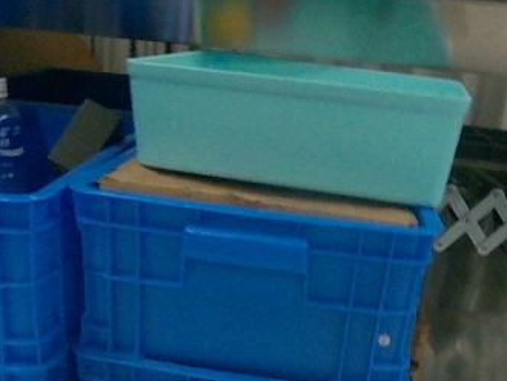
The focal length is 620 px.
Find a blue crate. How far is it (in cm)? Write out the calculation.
Pixel: (284, 295)
Edge pixels: (85, 276), (417, 300)
Apparent size = √((417 − 85)² + (300 − 276)²) = 333 px
True size ≈ 29.3 cm
Distance = focal length × true size ÷ apparent size = 620 × 29.3 ÷ 333 = 54.6 cm
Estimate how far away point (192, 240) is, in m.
0.508
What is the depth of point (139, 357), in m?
0.566
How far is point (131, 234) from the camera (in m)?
0.524
